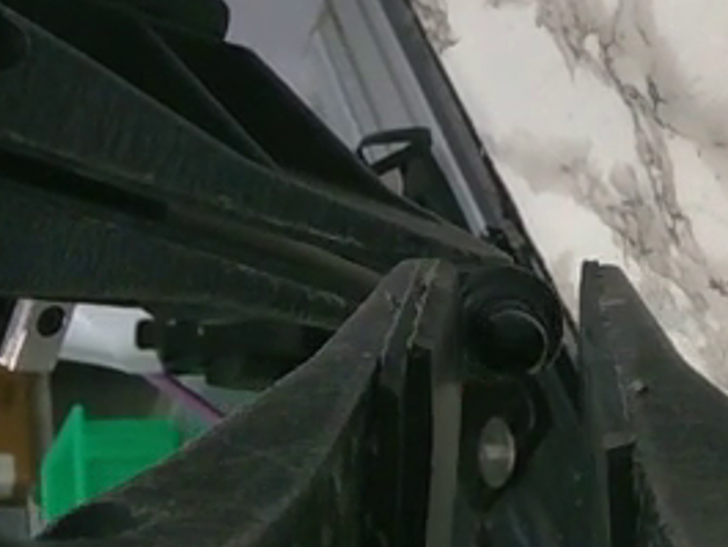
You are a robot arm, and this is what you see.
**Question:** Is it more than 1 m from the camera to the point at 306,72? Yes or no?
**Answer:** No.

**Question:** Say the depth of the point at 704,83. [m] Just the number.
**Answer:** 0.431

**Question:** Quick one: depth of the point at 59,207 in m? Just the number.
**Answer:** 0.176

**Question:** Need depth of the point at 457,23 from the camera. [m] Just the number.
**Answer:** 0.622

